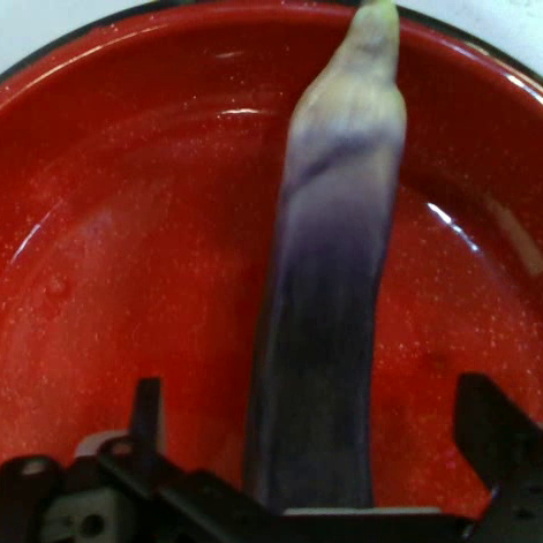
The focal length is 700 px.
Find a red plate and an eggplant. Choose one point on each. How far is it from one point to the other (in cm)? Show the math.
Red plate: at (69, 248), depth ~ 22.6 cm
Eggplant: at (308, 458), depth ~ 19.5 cm
Difference across the image ~ 9.3 cm
Depth difference = 22.6 - 19.5 = 3.1 cm
Distance = sqrt(difference across the image**2 + depth difference**2) = sqrt(9.3**2 + 3.1**2) = 9.8 cm
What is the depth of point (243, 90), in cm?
21.3
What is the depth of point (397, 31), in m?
0.183
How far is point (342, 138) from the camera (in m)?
0.184
